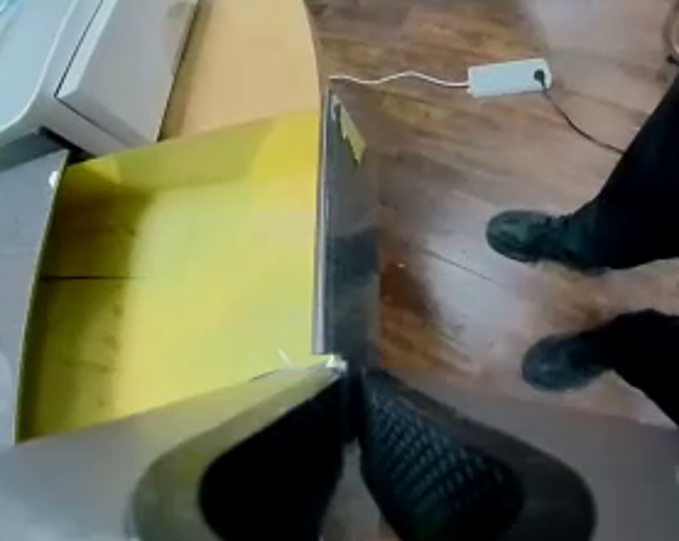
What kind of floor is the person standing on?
A brown wood-look floor
Checking: how far is the yellow drawer at [180, 268] from the spot at [8, 172], in cm? Digits only.
11.4
Depth estimate for the yellow drawer at [180, 268], please. [cm] Digits only.
17.6
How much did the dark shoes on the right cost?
I can't tell from the photo.
How much distance separates the camera from the spot at [99, 3], in cm? Digits only.
15.1
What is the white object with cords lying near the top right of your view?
A power strip
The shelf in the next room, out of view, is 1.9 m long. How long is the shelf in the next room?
The shelf in the next room is 1.9 m long.
